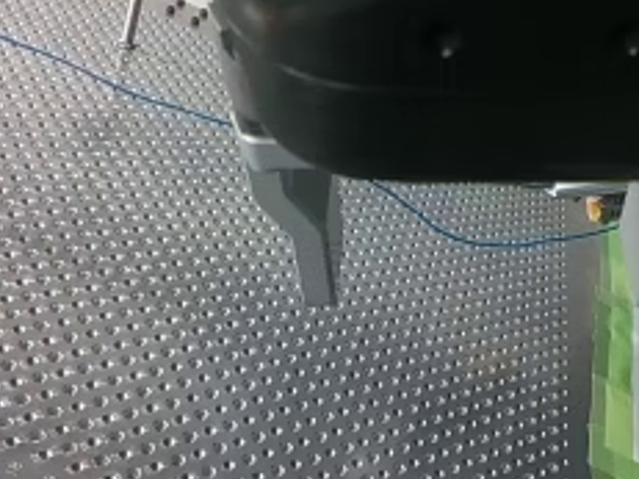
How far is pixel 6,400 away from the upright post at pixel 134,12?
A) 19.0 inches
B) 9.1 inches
A
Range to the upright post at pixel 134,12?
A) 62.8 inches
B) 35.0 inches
B
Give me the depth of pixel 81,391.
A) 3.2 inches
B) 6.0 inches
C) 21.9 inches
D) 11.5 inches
C
